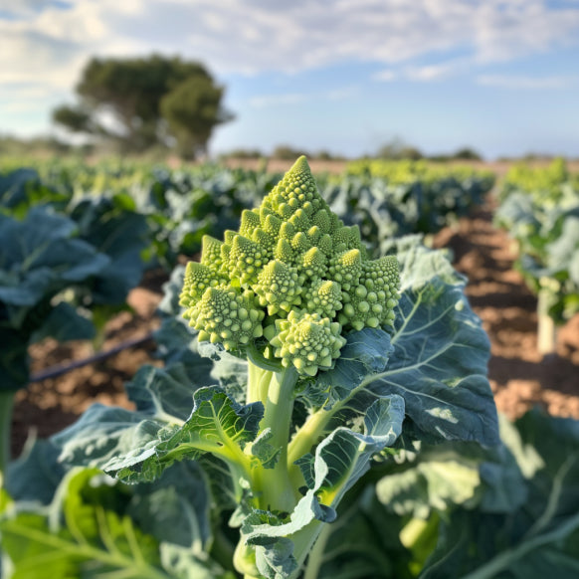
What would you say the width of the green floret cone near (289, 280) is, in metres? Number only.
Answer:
0.134
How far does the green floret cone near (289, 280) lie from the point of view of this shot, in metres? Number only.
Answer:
0.438
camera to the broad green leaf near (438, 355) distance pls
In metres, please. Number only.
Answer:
0.529
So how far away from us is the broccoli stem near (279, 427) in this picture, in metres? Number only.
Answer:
0.490
